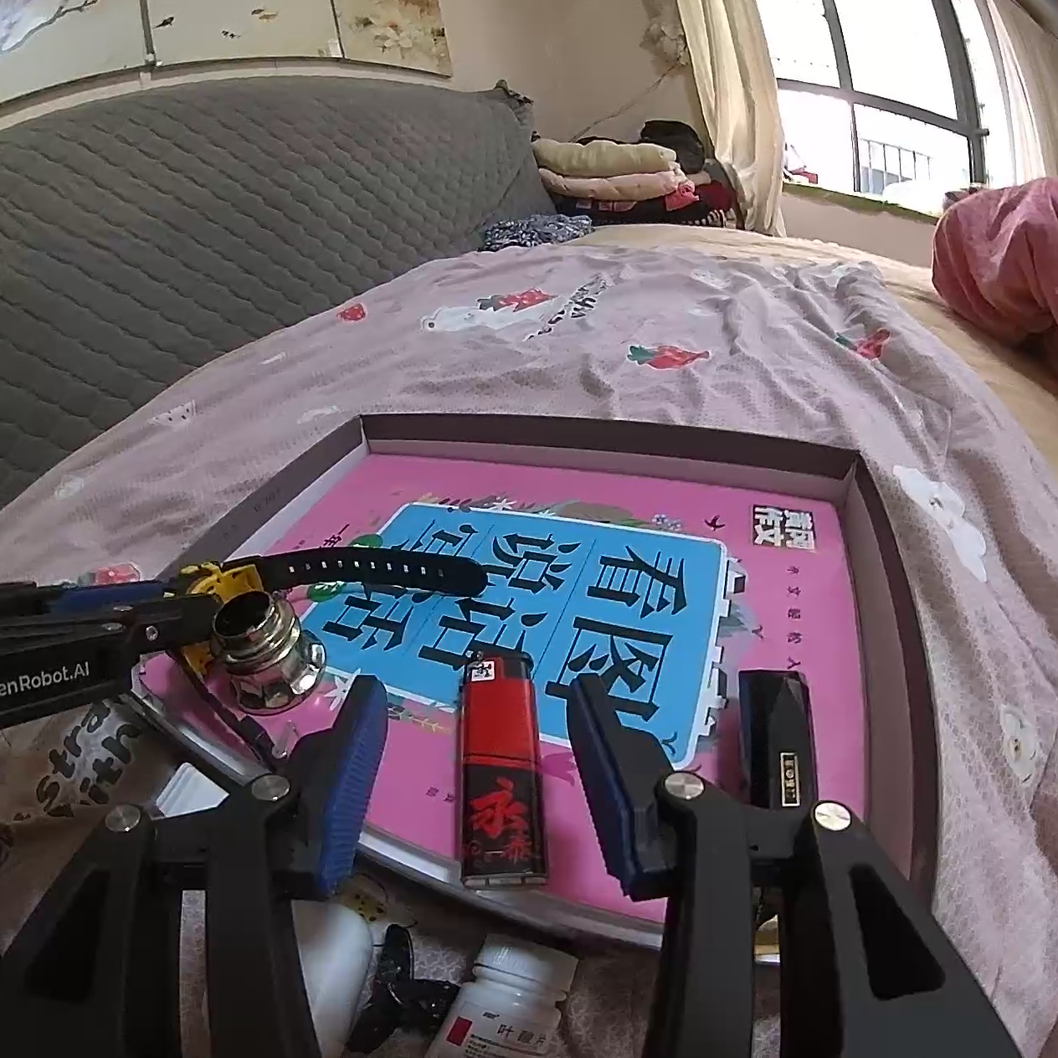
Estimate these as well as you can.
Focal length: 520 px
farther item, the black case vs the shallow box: The shallow box.
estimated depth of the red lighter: 0.135 m.
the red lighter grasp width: 0.023 m.
